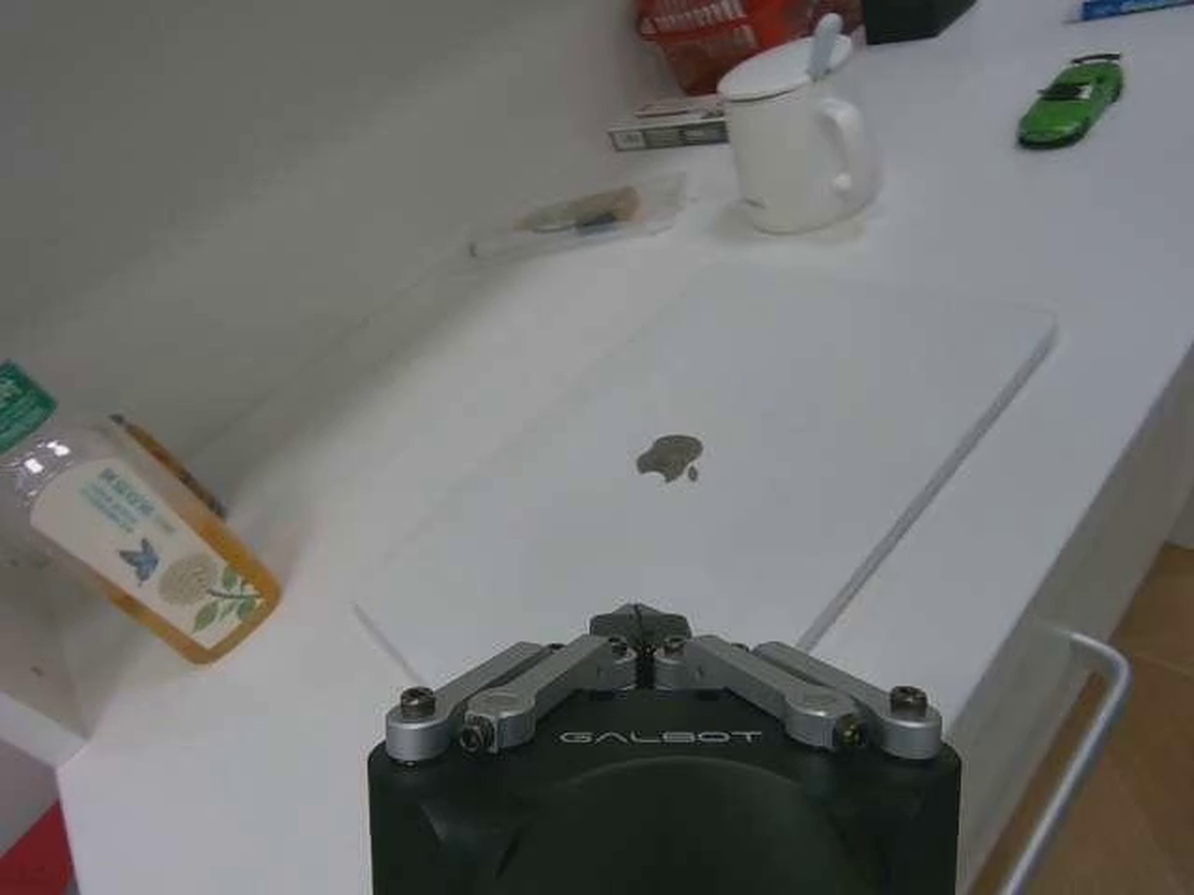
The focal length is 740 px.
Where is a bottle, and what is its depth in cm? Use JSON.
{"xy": [88, 495], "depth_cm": 33.4}
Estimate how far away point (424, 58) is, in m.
0.636
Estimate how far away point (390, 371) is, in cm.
57.4
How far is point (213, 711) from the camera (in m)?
0.369
